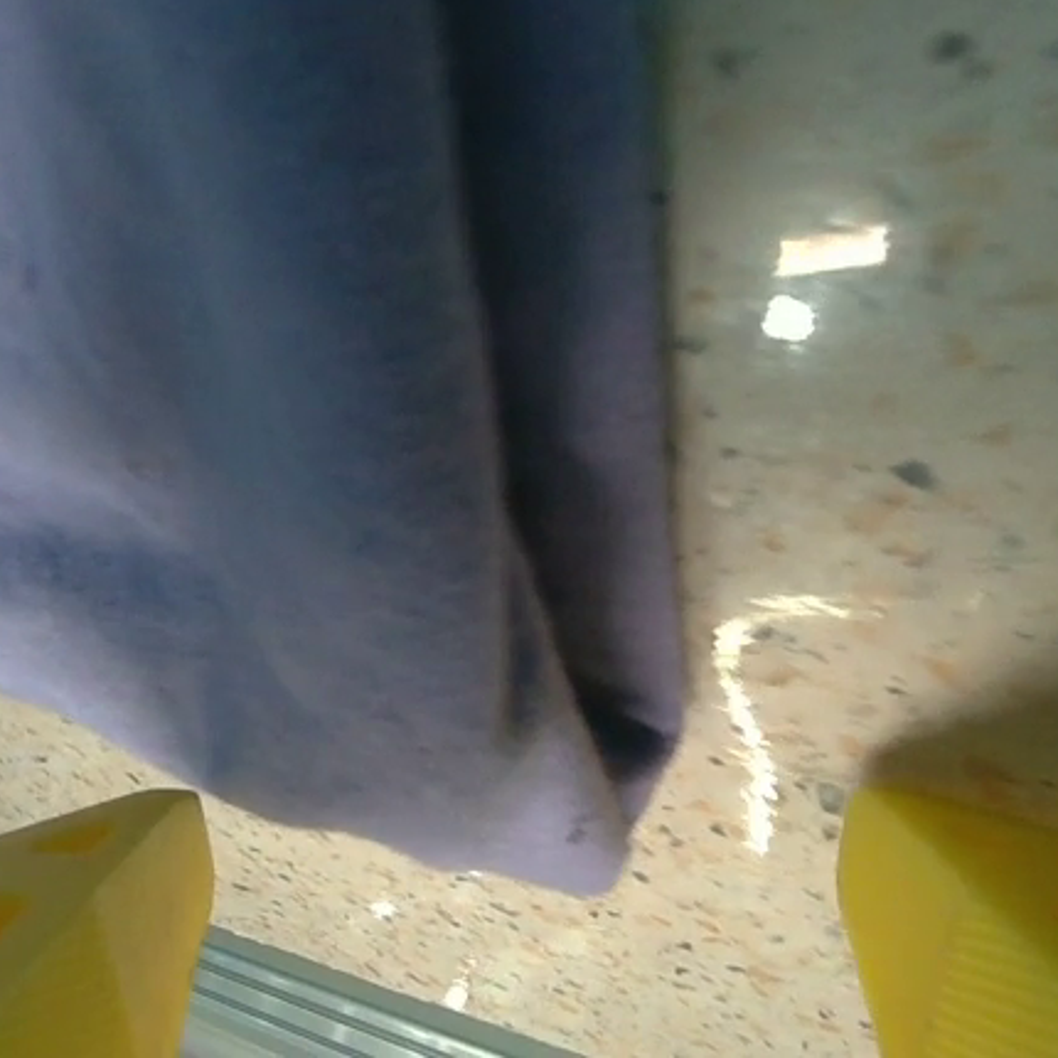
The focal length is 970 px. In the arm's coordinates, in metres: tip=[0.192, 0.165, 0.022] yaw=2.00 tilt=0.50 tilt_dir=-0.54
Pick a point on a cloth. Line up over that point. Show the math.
Cloth: at (271, 343)
Going straight down, the gripper lands at: (535, 806)
Offset right in the picture ≈ -0.018 m
Offset up in the picture ≈ 0.052 m
Picture right, in the arm's axes = (cos(yaw), sin(yaw)) = (cos(2.00), sin(2.00)) = (-0.416, 0.909)
Picture up, in the arm's axes = (-sin(yaw), cos(yaw)) = (-0.909, -0.416)
Move = offset right × picture right + offset up × picture up = -0.018 × (-0.416, 0.909) + 0.052 × (-0.909, -0.416) = (-0.040, -0.038) m
Goal = tip + move = (0.192, 0.165) + (-0.040, -0.038) = (0.152, 0.127) m
Length of the move = √((-0.040)² + (-0.038)²) = 0.055 m
Lined up before the move (within 0.02 m)? 0.055 ≥ 0.02, so no
